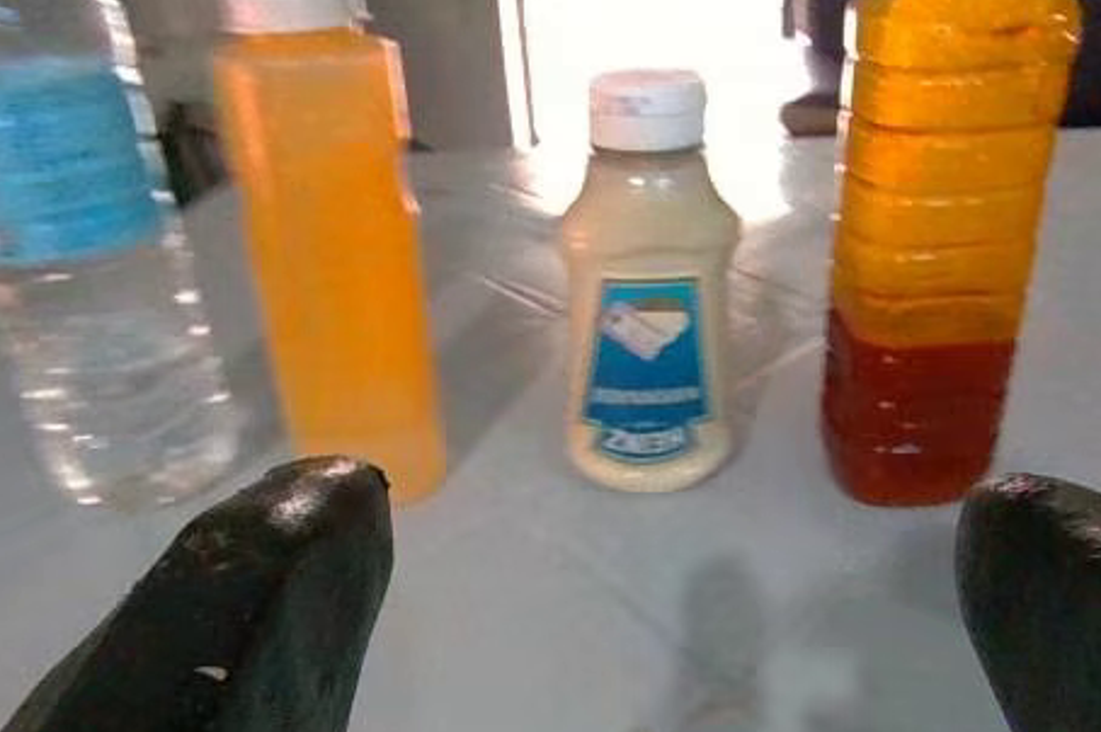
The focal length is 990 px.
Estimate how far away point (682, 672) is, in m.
0.279
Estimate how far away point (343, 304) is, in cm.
31.0
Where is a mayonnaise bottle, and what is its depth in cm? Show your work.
Position in the image: (646, 233)
Opposite edges: (649, 71), (649, 490)
Apparent size = 490 - 71 = 419 px
Actual size ≈ 13.8 cm
Distance from the camera = focal length × actual size / apparent size = 990 × 13.8 / 419 = 32.6 cm
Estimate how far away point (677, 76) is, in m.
0.294
